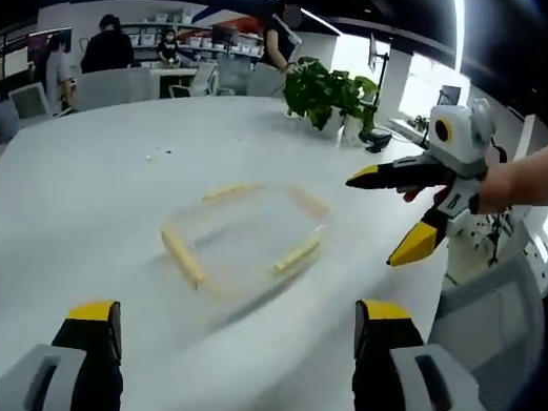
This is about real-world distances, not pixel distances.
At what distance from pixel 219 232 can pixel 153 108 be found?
708 millimetres

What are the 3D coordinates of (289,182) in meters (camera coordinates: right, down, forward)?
(0.032, -0.047, 0.454)

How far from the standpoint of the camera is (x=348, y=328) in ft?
0.719

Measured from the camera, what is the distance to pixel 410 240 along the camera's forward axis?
162 millimetres

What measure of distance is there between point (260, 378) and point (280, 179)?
1.199 ft

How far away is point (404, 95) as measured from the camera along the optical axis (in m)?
4.032

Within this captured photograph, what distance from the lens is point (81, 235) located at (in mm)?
214

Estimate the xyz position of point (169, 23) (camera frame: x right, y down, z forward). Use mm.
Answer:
(-2112, -3961, 3216)

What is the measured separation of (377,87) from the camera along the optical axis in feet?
2.326

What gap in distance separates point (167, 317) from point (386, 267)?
1.027 ft

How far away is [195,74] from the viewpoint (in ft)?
7.951

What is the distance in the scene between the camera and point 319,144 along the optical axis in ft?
2.339

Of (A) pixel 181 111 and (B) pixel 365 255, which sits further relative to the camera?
(A) pixel 181 111

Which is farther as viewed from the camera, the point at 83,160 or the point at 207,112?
the point at 207,112

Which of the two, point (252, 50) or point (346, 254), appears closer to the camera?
point (346, 254)

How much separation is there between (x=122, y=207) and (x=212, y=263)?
17.0 centimetres

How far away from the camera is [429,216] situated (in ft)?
0.550
